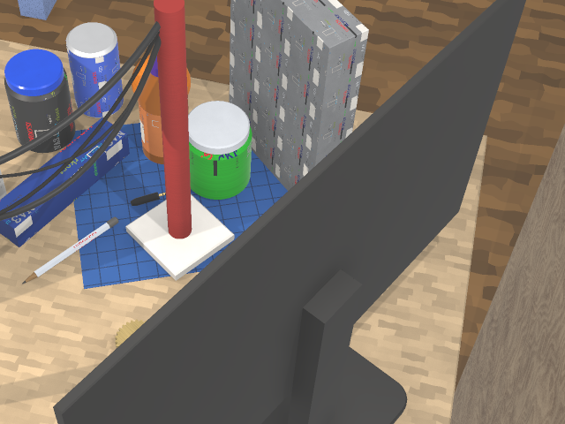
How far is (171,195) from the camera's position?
46.81 inches

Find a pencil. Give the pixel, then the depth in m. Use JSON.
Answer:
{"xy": [72, 249], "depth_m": 1.247}

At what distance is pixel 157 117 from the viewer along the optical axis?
1.274 m

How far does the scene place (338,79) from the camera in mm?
1126

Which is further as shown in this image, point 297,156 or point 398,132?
point 297,156

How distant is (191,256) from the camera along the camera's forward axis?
1242 mm

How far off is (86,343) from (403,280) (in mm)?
393

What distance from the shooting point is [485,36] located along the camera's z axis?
88.8 cm

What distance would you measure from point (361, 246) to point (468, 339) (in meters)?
1.287

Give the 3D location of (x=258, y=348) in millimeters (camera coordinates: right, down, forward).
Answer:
(-21, 117, 864)

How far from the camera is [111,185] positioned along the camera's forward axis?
1.321 meters

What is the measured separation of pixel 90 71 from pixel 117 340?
1.215 ft

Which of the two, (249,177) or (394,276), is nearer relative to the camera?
(394,276)

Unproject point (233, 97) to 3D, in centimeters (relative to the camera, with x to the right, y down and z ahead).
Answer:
(-6.5, -15.2, 134.1)

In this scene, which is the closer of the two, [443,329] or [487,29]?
[487,29]

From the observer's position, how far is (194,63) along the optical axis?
8.592ft

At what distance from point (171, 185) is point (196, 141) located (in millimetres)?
88

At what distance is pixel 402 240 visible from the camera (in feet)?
3.437
